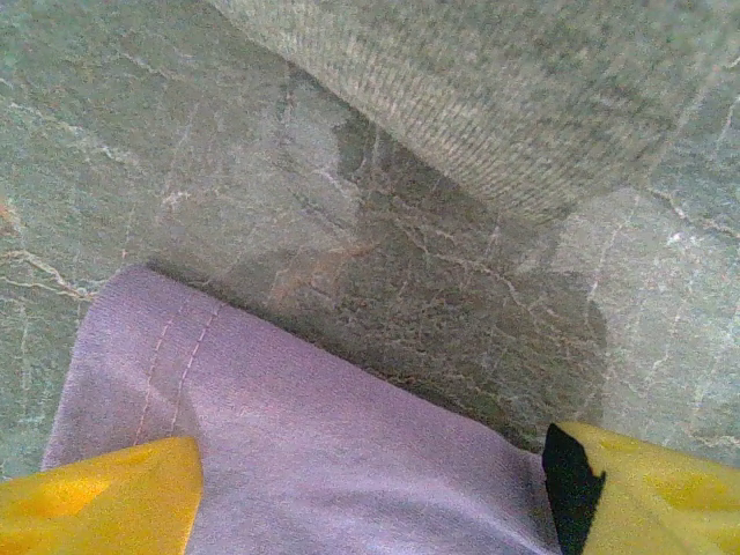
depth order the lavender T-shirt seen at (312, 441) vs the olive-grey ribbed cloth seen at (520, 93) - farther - the lavender T-shirt
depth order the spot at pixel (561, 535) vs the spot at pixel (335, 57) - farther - the spot at pixel (561, 535)
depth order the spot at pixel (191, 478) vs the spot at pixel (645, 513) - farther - the spot at pixel (191, 478)
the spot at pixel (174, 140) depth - 9.0 cm
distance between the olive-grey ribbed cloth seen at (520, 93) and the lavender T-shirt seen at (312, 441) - 7.4 cm
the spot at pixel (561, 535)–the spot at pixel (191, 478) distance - 7.3 cm
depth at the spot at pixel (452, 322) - 9.5 cm
